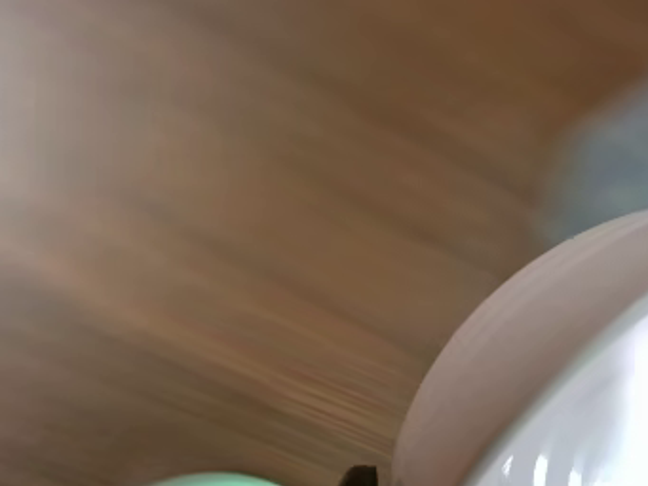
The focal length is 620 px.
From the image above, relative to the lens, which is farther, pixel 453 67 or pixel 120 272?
pixel 453 67

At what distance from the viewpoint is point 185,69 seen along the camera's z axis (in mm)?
293

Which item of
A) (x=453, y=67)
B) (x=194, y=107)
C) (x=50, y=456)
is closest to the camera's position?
(x=50, y=456)

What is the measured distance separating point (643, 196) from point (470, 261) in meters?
0.118

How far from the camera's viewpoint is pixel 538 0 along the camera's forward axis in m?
0.337

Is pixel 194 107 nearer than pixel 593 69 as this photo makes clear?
Yes

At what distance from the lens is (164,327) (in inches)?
11.00

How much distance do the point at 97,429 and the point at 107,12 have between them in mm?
182

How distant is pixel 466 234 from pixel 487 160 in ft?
0.136

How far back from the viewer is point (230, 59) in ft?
0.975

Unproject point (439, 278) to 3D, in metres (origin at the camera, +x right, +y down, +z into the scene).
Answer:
(0.059, 0.018, 0.309)

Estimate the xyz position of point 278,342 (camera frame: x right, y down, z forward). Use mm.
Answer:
(-20, 47, 289)

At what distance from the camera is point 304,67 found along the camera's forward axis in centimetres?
30.5

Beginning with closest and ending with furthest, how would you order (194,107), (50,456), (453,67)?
(50,456) → (194,107) → (453,67)

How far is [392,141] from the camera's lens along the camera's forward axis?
311mm

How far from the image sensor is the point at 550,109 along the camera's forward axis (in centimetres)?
33.3

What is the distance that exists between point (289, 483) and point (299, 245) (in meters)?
0.111

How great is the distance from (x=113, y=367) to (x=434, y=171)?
177 millimetres

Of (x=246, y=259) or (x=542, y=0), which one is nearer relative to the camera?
(x=246, y=259)

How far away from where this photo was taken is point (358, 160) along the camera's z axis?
1.004 ft

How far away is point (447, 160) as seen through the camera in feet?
1.037

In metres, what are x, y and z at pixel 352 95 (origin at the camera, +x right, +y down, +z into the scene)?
(0.015, -0.072, 0.309)

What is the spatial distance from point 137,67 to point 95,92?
0.021 m
